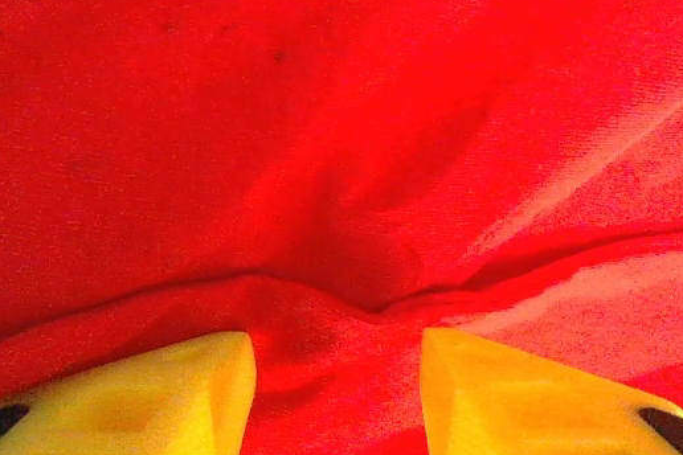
The alignment correction needed for the red cloth seen at (x=323, y=101) in the tool frame is 0.0 inches left and 1.9 inches up.
